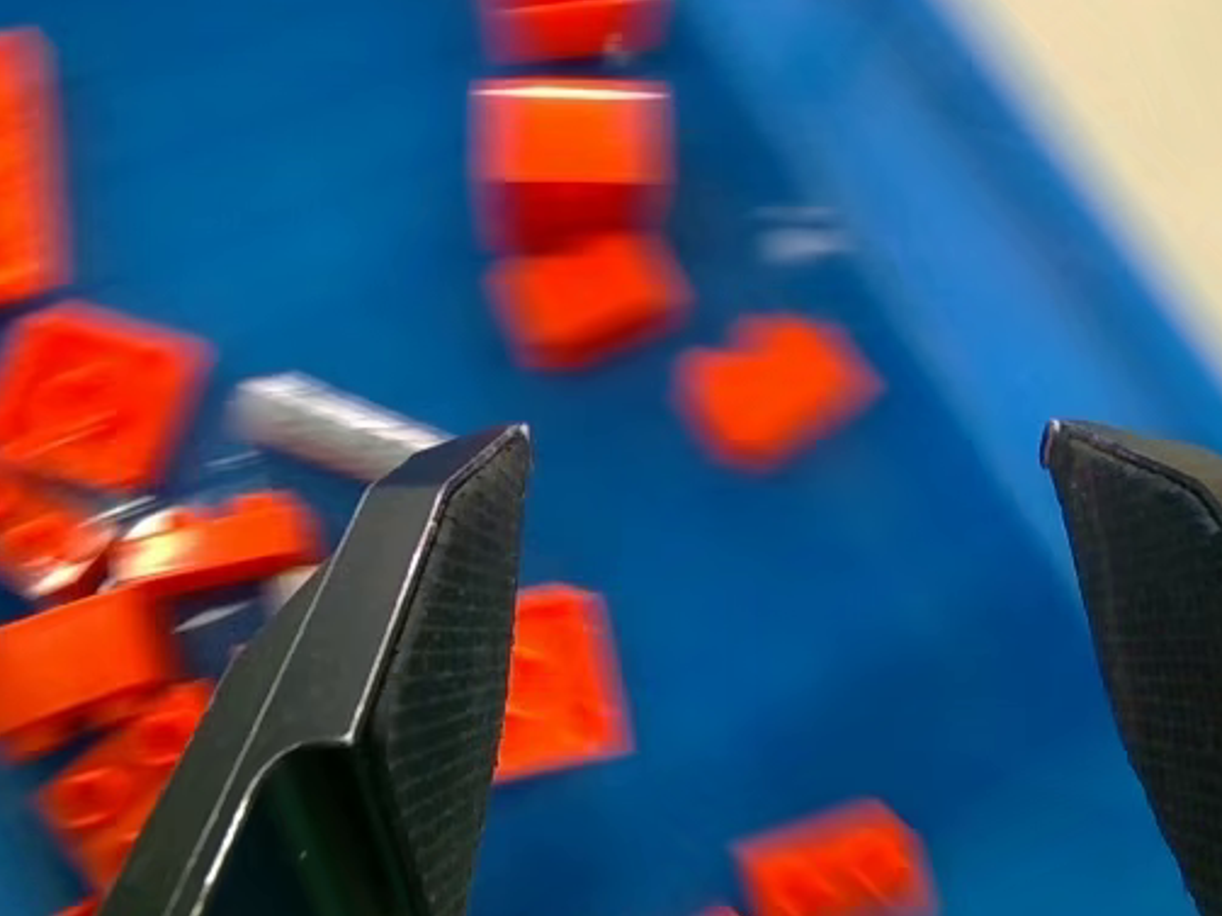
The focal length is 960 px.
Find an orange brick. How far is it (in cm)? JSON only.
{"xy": [841, 875], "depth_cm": 16.0}
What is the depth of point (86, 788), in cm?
14.9
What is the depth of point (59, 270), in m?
0.193
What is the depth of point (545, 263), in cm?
19.9
